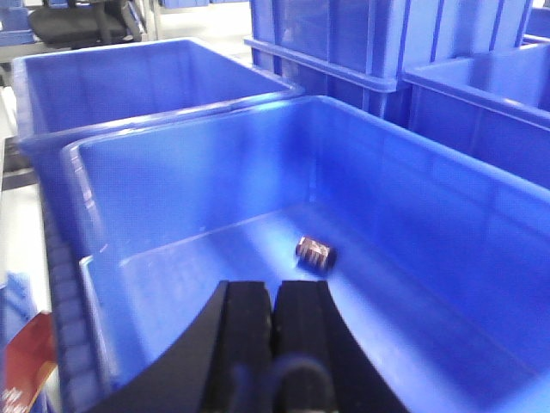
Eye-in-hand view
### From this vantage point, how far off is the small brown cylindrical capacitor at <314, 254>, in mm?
500 mm

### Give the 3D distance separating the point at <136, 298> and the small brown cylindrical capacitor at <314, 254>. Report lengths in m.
0.210 m

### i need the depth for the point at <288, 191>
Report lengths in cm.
60.2 cm

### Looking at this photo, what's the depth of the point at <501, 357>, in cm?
39.3 cm

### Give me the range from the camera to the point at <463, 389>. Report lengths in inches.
14.6 in

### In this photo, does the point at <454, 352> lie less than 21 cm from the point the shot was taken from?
No

